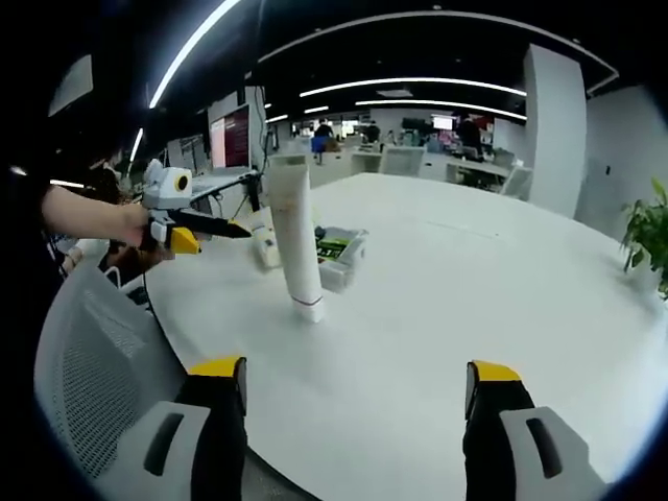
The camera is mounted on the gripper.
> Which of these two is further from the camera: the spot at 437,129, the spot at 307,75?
The spot at 437,129.
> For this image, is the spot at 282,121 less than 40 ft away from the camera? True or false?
True.
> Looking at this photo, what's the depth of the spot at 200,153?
12 ft.
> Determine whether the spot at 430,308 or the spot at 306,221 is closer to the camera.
The spot at 306,221.
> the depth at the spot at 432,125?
14 ft.
